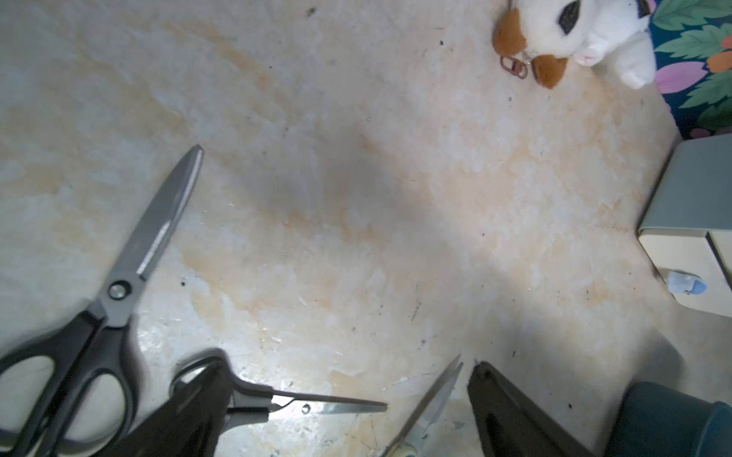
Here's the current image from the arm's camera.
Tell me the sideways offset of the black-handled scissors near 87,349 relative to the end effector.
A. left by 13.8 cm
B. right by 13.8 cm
A

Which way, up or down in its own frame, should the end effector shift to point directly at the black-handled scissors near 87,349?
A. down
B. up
A

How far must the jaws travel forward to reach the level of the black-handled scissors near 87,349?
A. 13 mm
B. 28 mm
B

